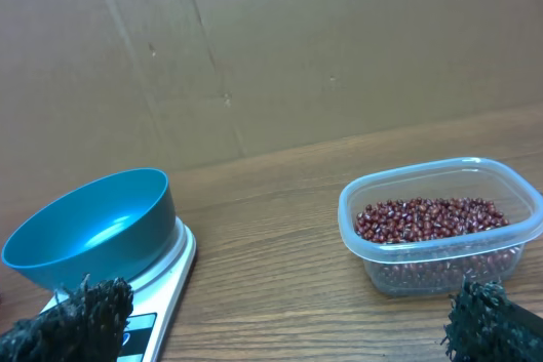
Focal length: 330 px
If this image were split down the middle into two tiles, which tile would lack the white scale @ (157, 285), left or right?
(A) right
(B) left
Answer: A
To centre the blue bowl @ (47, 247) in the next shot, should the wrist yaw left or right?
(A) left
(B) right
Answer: A
